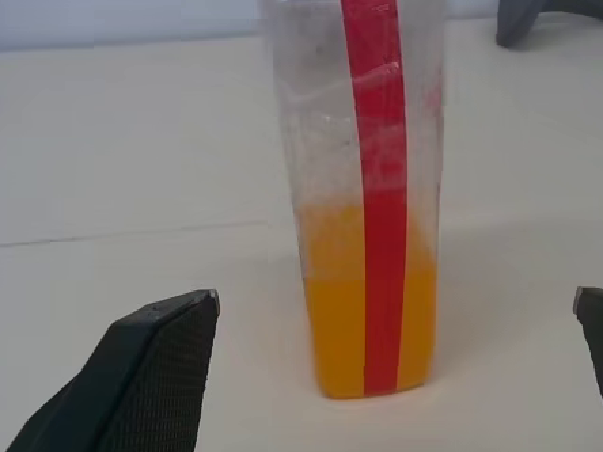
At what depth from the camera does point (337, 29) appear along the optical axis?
13.7 centimetres

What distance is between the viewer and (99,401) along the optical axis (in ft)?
0.21

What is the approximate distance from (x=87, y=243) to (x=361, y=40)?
21.6cm

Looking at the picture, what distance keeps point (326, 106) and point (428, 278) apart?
65 mm

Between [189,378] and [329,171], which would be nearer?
[189,378]

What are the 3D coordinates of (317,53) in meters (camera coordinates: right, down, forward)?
(0.004, -0.044, 0.141)

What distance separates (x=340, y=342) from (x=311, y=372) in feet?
0.10

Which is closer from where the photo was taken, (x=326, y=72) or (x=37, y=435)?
(x=37, y=435)

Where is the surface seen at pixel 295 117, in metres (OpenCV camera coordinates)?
(-0.001, -0.030, 0.150)

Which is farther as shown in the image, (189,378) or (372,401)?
(372,401)

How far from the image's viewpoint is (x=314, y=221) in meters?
0.16

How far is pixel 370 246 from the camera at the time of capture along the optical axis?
0.530 feet

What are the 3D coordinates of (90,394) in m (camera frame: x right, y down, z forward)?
(-0.025, 0.020, 0.066)

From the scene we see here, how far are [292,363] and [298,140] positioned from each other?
0.312 feet

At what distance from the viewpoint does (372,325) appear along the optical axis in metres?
0.17

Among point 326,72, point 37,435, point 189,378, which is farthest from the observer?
point 326,72

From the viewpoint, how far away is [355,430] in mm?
178

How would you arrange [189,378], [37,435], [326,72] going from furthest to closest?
[326,72], [189,378], [37,435]

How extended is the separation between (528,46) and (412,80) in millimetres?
443

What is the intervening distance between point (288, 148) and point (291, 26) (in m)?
0.03

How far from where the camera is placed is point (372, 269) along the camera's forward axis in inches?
6.48

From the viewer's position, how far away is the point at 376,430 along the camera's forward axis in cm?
17.7

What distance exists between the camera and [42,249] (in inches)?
11.89
